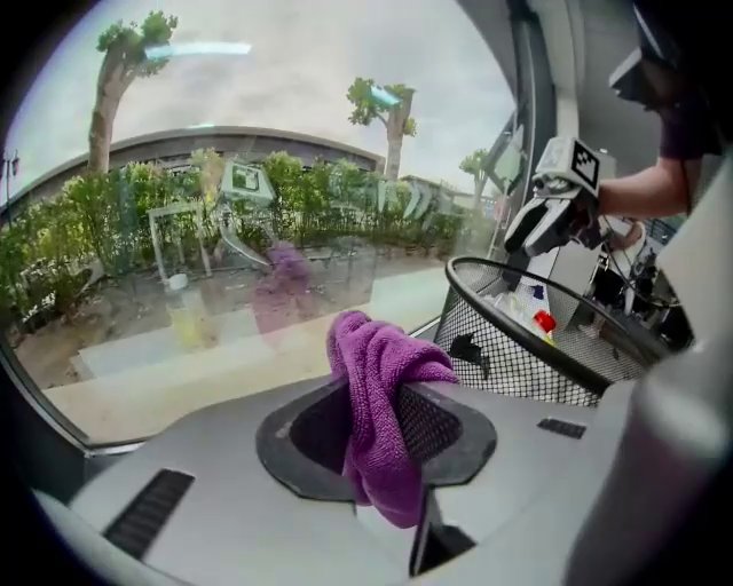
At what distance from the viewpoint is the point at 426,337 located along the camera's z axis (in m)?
0.389

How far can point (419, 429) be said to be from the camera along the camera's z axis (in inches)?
2.99

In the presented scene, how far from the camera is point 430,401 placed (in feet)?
0.239

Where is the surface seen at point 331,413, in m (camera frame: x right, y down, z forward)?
(-0.020, 0.064, 0.079)

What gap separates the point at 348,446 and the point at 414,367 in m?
0.067

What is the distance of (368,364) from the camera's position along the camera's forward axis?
100mm

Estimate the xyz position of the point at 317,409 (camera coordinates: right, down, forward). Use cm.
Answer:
(-2.4, 5.5, 7.0)

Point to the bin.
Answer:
(515,356)

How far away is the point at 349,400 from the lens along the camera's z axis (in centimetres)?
9.2

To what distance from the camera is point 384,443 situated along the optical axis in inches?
3.20

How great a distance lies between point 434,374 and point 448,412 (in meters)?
0.035

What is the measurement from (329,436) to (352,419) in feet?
0.058

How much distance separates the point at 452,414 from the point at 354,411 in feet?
0.186

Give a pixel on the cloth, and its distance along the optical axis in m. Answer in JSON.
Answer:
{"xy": [378, 379], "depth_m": 0.097}

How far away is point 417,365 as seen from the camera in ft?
0.323

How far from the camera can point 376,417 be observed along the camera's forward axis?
0.088m
